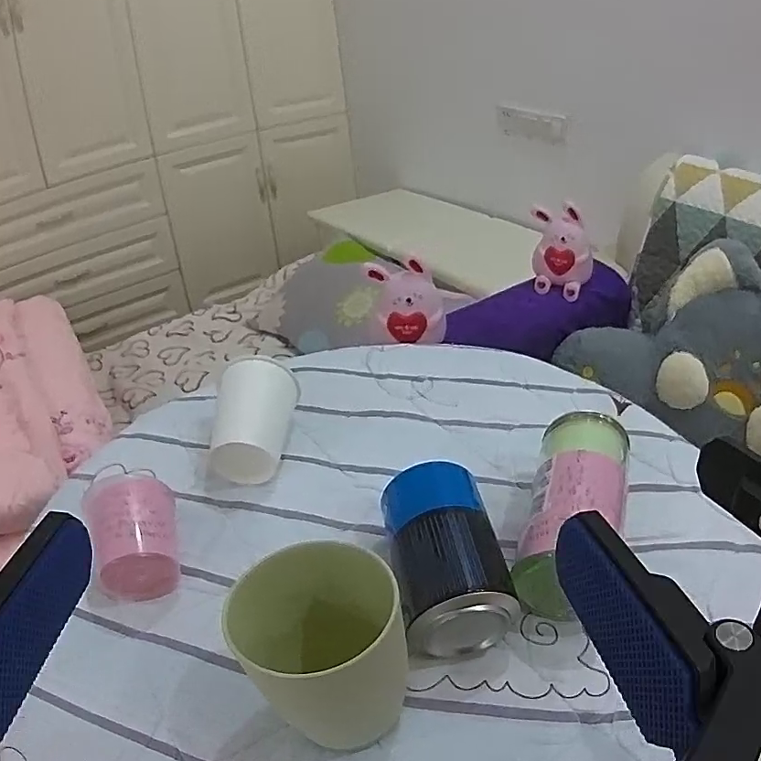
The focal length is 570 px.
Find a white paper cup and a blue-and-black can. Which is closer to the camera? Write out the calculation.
White paper cup: at (258, 393), depth ≈ 44.0 cm
Blue-and-black can: at (461, 605), depth ≈ 26.1 cm
Depths: 26.1 < 44.0
Closer to the camera: blue-and-black can
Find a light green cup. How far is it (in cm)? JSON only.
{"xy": [314, 616], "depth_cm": 26.9}
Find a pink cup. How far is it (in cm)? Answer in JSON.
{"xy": [126, 509], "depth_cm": 34.4}
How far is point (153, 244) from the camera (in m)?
1.945
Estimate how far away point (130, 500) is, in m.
0.351
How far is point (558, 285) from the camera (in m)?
0.927
